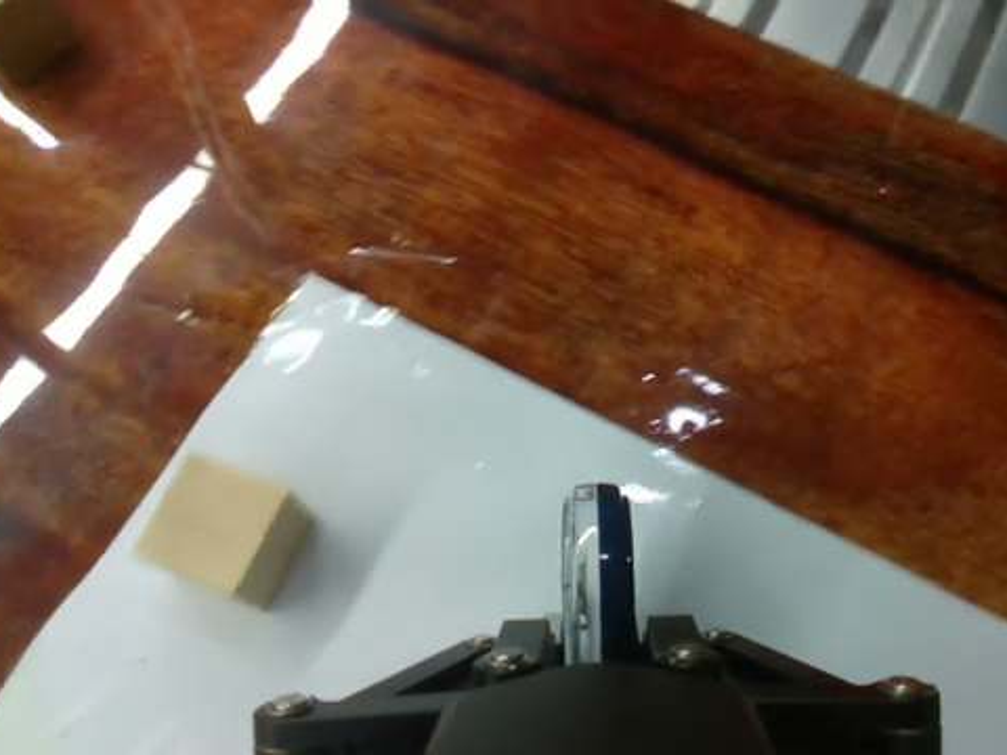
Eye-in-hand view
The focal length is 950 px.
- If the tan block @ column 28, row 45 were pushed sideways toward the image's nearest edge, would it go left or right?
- left
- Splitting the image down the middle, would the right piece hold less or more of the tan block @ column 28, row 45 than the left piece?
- less
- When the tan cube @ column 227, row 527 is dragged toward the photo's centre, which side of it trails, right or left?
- left
